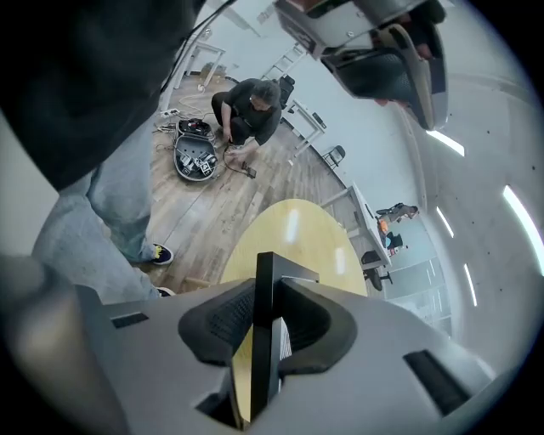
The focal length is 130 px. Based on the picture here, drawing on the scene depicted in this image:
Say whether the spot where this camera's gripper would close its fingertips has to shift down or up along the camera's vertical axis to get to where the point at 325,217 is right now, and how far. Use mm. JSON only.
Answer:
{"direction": "up", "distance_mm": 51}

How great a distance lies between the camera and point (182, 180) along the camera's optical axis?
883 mm

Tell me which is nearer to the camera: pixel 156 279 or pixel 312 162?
pixel 156 279

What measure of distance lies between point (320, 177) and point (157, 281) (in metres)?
3.423

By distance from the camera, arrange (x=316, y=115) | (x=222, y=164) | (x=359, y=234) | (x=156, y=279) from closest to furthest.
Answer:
(x=156, y=279), (x=359, y=234), (x=222, y=164), (x=316, y=115)

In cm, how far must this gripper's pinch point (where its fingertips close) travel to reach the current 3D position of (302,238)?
20.4

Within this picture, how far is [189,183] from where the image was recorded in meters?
0.915

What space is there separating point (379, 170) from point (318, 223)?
510.5 cm

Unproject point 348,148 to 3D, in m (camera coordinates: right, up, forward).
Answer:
(2.532, 2.174, 3.437)

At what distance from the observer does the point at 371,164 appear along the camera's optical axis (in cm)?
349.6

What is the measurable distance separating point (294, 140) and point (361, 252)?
3.481 metres

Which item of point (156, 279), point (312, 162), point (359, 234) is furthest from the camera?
point (312, 162)

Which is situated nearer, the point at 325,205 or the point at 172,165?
the point at 172,165

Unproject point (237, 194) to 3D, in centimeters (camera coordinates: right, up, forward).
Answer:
(-30.2, 21.1, 118.8)

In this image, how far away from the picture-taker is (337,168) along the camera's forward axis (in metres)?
4.035

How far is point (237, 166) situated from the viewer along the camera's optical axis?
4.407ft

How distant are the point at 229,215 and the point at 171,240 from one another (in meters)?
0.477

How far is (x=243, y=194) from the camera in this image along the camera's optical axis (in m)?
1.228

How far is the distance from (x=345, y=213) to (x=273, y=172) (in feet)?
8.315

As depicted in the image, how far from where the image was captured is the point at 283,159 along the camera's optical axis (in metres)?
2.133

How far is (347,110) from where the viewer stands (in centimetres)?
267.7

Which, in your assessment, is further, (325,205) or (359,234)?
(325,205)

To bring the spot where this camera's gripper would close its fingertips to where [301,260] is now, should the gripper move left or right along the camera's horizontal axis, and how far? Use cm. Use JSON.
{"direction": "right", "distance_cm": 7.5}

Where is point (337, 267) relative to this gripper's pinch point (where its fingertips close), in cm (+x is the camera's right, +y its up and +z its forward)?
(21.5, -10.2, 24.3)

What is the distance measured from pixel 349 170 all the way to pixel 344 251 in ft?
15.280

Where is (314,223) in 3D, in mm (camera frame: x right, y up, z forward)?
(130, -19, 357)

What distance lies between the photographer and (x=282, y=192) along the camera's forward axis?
65.63 inches
